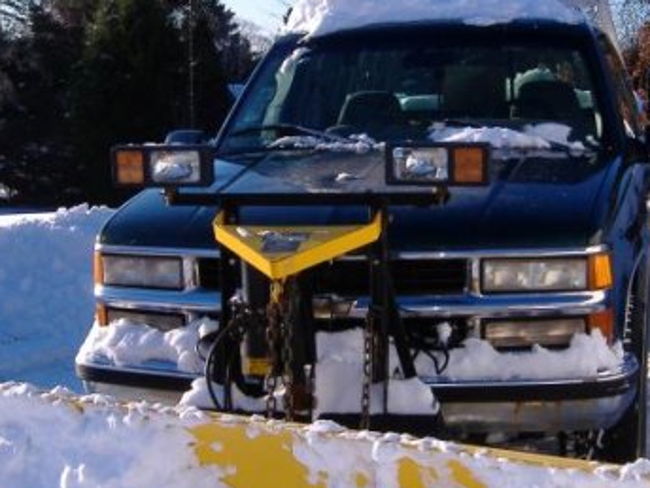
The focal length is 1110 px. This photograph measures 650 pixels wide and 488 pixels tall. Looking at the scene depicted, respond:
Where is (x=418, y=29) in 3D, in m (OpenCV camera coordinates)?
(0.45, -1.02, 5.30)

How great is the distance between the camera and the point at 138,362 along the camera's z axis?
407 centimetres

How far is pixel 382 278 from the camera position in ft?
11.8

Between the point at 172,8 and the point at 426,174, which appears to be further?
the point at 172,8

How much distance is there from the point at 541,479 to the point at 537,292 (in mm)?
1004

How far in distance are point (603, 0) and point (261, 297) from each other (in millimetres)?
4734

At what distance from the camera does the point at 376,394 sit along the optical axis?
3624 mm

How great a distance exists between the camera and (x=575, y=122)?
4.85 metres

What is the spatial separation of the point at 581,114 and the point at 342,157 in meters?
1.26

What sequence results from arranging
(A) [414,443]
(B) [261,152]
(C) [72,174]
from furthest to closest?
(C) [72,174]
(B) [261,152]
(A) [414,443]

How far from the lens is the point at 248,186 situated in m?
4.02

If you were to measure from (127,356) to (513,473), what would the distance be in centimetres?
175

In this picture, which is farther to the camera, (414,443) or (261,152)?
(261,152)

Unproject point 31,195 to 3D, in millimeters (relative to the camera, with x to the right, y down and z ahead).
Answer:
(-7188, -1178, 27638)

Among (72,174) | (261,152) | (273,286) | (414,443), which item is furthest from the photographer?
(72,174)

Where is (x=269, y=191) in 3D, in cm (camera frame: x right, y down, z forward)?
(-19, -18, 376)

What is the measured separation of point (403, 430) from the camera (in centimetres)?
363

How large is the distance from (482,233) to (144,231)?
1.30 metres

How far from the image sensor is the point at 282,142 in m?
4.74

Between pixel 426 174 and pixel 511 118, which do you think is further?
pixel 511 118

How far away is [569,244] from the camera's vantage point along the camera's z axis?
3.65 metres

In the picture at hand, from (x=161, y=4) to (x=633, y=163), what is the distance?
75.7ft

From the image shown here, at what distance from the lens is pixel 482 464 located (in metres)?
2.88
